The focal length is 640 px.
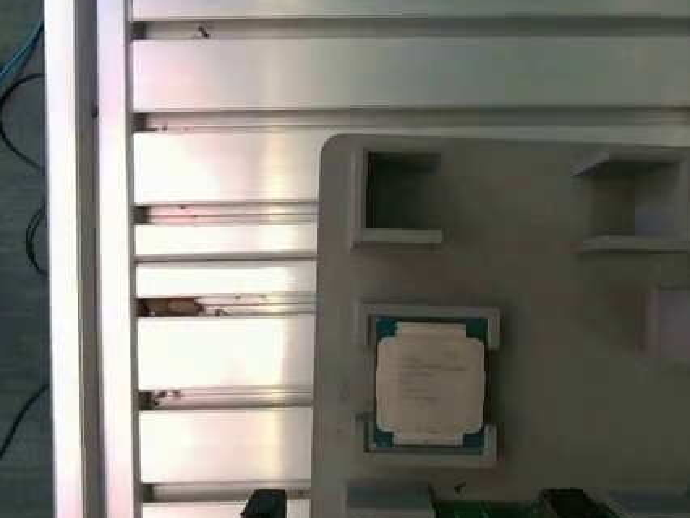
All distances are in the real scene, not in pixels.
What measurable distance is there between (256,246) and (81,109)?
96 millimetres

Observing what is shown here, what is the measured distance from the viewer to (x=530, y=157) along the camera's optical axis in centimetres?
26.8

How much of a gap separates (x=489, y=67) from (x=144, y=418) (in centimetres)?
21.2

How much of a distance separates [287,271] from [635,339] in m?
0.151

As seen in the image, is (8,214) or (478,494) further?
(8,214)

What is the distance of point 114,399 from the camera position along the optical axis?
10.89 inches

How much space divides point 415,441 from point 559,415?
2.51 inches

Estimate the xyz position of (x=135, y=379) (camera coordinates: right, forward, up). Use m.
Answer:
(-0.090, 0.279, -0.052)

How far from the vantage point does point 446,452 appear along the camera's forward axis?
25.6 cm

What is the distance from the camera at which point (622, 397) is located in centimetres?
26.7

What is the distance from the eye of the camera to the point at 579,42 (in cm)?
27.5

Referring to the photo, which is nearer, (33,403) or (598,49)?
(598,49)

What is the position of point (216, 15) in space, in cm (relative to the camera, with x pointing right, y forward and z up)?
(-5.5, 27.9, 10.5)

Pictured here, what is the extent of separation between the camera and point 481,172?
26.9 cm

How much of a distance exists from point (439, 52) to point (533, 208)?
0.078m

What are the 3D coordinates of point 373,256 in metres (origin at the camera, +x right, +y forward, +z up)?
(0.012, 0.269, 0.001)

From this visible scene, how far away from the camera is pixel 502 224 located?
268mm

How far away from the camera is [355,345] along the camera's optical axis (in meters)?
0.266

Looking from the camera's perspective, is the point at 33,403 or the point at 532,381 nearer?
the point at 532,381

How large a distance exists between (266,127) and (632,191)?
0.519ft

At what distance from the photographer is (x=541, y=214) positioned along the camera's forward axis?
268 mm
